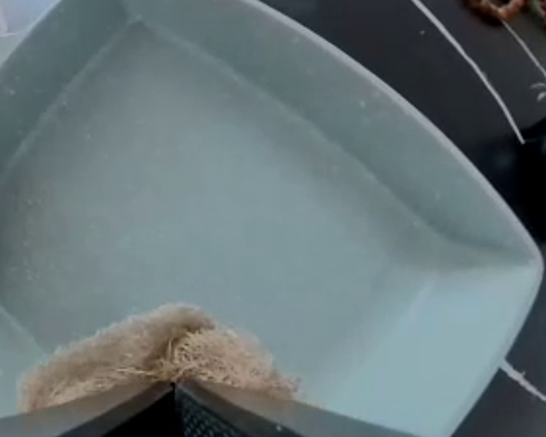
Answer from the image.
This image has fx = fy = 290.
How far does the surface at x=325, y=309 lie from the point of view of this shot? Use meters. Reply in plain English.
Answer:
The surface at x=325, y=309 has a depth from the camera of 0.117m.
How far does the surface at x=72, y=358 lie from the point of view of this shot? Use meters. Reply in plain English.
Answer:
The surface at x=72, y=358 has a depth from the camera of 0.091m.
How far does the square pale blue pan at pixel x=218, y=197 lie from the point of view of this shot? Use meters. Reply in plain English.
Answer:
The square pale blue pan at pixel x=218, y=197 has a depth from the camera of 0.113m.
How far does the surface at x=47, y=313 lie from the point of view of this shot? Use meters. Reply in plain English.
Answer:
The surface at x=47, y=313 has a depth from the camera of 0.091m.
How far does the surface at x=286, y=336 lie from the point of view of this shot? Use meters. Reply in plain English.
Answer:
The surface at x=286, y=336 has a depth from the camera of 0.113m.
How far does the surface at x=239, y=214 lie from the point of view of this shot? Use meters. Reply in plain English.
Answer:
The surface at x=239, y=214 has a depth from the camera of 0.114m.
